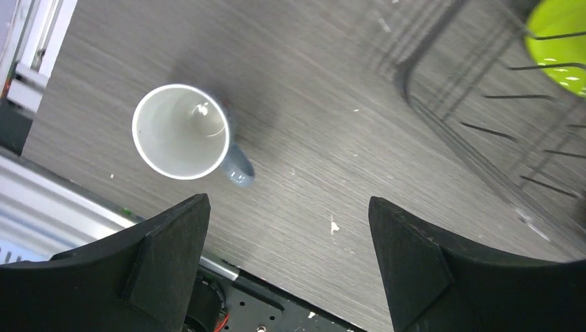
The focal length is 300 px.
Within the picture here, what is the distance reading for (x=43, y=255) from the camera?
0.332 m

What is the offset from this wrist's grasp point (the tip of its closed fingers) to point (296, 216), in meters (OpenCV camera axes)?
(0.007, 0.035, 0.177)

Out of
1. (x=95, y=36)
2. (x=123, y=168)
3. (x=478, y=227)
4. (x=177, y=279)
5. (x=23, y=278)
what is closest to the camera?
(x=23, y=278)

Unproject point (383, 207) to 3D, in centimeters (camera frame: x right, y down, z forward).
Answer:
(3.9, 1.8, 12.9)

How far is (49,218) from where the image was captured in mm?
321

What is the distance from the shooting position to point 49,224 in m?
0.323

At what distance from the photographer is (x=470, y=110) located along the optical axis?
0.971 ft

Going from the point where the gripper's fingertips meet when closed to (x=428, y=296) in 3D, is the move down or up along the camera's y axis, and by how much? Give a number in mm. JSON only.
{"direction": "down", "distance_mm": 20}

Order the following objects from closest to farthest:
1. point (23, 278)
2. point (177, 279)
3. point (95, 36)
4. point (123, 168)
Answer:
1. point (23, 278)
2. point (177, 279)
3. point (95, 36)
4. point (123, 168)

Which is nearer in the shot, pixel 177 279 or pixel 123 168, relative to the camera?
pixel 177 279

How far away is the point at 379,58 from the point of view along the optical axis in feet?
0.925

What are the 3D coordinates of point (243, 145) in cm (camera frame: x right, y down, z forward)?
(-5.0, -2.2, 30.2)

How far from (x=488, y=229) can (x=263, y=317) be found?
0.278m

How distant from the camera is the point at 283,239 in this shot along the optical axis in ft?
1.095

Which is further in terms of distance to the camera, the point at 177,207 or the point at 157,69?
the point at 157,69

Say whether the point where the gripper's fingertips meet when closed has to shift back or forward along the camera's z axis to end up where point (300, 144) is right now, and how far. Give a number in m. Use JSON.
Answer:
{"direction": "forward", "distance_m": 0.155}

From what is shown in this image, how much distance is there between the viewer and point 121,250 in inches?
3.13

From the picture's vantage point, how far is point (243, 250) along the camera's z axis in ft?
1.106

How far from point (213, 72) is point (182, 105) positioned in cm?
4.3

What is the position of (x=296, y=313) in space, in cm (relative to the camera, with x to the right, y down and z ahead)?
(0.5, 17.7, 36.0)

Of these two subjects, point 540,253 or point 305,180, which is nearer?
point 305,180

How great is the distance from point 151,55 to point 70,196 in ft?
0.575

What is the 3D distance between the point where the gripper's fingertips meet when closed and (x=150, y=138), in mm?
129

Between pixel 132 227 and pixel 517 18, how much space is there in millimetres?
351

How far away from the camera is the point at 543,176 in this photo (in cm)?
31.5

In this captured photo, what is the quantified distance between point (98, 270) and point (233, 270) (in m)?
0.295

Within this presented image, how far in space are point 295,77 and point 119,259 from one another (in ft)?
0.794
